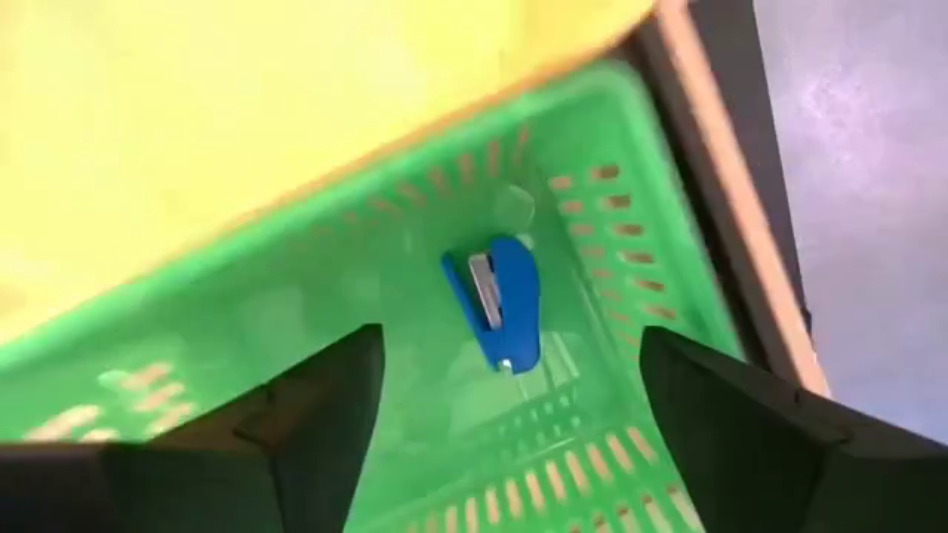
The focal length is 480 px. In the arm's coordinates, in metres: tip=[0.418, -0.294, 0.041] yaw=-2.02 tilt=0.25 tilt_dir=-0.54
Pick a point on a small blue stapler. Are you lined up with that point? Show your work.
Small blue stapler: at (496, 302)
Going straight down, the gripper lands at: (506, 319)
Gap right in the picture ~ -0.003 m
Gap up in the picture ~ 0.004 m
Picture right, in the arm's axes = (cos(yaw), sin(yaw)) = (cos(-2.02), sin(-2.02)) = (-0.434, -0.901)
Picture up, in the arm's axes = (-sin(yaw), cos(yaw)) = (0.901, -0.434)
Move = gap right * picture right + gap up * picture up = -0.003 * (-0.434, -0.901) + 0.004 * (0.901, -0.434) = (0.005, 0.001) m
Goal = tip + move = (0.418, -0.294) + (0.005, 0.001) = (0.423, -0.293) m
Length of the move = sqrt(0.005**2 + 0.001**2) = 0.005 m
Lined up (within 0.02 m)? 0.005 < 0.02, so yes
